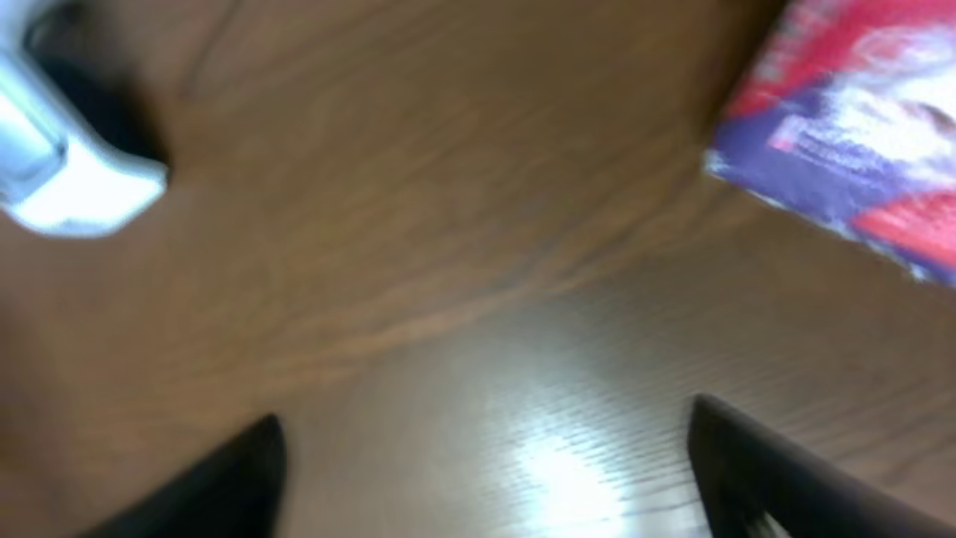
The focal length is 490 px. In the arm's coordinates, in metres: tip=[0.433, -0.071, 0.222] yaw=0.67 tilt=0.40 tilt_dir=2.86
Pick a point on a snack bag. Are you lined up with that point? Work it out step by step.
Snack bag: at (834, 141)
Spot straight below the gripper: (559, 283)
Gap right in the picture ≈ 0.124 m
Gap up in the picture ≈ 0.078 m
Picture right, in the arm's axes = (cos(yaw), sin(yaw)) = (cos(0.67), sin(0.67)) = (0.784, 0.621)
Picture up, in the arm's axes = (-sin(yaw), cos(yaw)) = (-0.621, 0.784)
Move = gap right · picture right + gap up · picture up = 0.124 · (0.784, 0.621) + 0.078 · (-0.621, 0.784) = (0.049, 0.138) m
New position = tip + move = (0.433, -0.071) + (0.049, 0.138) = (0.482, 0.067) m
Distance to move = √(0.049² + 0.138²) = 0.146 m
Lined up (within 0.02 m)? 0.146 ≥ 0.02, so no
